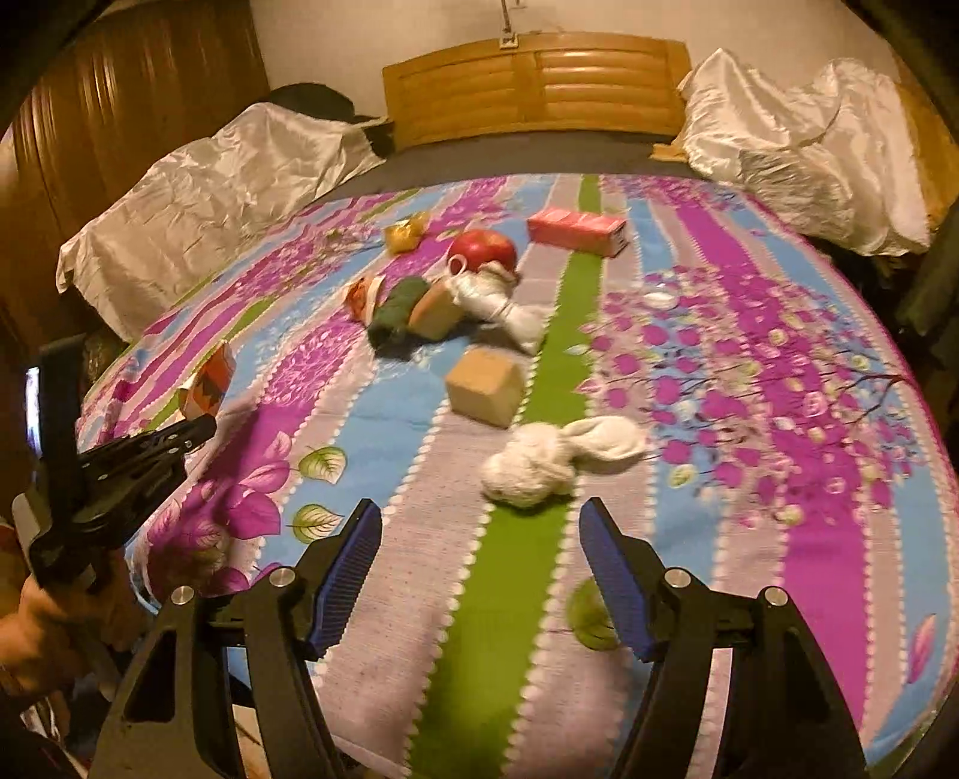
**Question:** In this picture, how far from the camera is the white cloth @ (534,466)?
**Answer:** roughly 18.7 cm

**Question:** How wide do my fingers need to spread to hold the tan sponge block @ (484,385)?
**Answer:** roughly 5.3 cm

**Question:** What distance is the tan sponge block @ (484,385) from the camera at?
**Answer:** roughly 23.8 cm

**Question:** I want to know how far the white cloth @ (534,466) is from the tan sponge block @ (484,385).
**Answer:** roughly 7.2 cm

